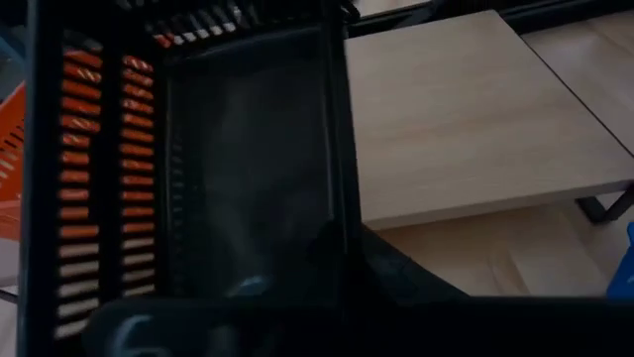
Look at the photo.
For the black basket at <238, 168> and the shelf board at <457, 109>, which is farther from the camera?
The shelf board.
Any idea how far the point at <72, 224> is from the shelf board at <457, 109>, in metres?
Approximately 0.220 metres.
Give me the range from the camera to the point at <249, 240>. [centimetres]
Approximately 15.3 centimetres.
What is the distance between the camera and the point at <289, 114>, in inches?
Approximately 6.3 inches.
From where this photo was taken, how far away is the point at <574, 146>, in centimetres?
Approximately 18.3 centimetres.
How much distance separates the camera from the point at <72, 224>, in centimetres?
Approximately 11.9 centimetres.
